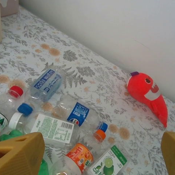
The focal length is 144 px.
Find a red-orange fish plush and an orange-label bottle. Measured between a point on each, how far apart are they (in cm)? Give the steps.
Red-orange fish plush: pixel (147, 91), depth ≈ 49.7 cm
Orange-label bottle: pixel (80, 156), depth ≈ 32.0 cm
Offset in the image plane ≈ 24.7 cm
Depth offset = 49.7 − 32.0 = 17.7 cm
Distance = √(offset in the image plane² + depth offset²) = √(24.7² + 17.7²) = 30.4 cm
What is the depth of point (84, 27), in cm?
63.6
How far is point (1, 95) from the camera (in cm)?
36.1
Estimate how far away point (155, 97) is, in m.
0.517
